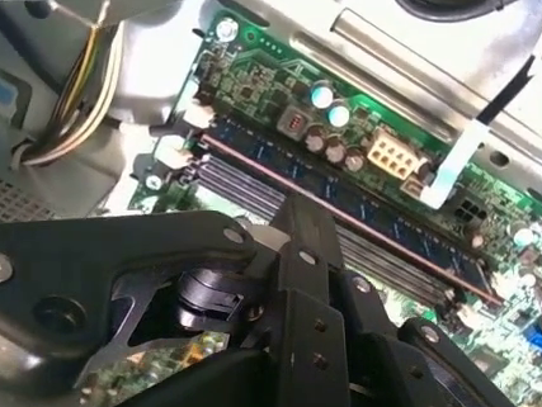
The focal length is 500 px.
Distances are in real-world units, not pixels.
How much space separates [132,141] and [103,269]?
154 millimetres

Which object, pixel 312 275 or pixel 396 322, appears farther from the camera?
pixel 396 322

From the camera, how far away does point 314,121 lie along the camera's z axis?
20.4 centimetres

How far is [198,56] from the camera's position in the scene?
0.20 meters

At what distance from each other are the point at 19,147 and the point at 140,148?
1.93 inches

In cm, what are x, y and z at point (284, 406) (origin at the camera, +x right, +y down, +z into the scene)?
(0.2, 2.8, 6.7)

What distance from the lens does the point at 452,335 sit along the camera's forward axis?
24.8 centimetres

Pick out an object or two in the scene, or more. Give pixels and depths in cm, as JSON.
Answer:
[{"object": "ram", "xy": [359, 209], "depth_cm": 19.4}]

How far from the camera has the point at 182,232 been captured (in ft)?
0.34

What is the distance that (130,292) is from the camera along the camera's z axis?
9.0 cm

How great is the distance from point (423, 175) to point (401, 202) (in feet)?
0.08

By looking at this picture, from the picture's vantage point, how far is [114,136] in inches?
8.93

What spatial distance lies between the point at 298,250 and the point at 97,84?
13.1 cm

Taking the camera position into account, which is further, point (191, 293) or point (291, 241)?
point (291, 241)

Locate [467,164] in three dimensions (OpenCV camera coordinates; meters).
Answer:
(0.082, -0.016, 0.208)

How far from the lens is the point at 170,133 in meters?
0.20

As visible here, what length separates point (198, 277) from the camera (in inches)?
4.16

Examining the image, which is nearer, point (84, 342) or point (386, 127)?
point (84, 342)
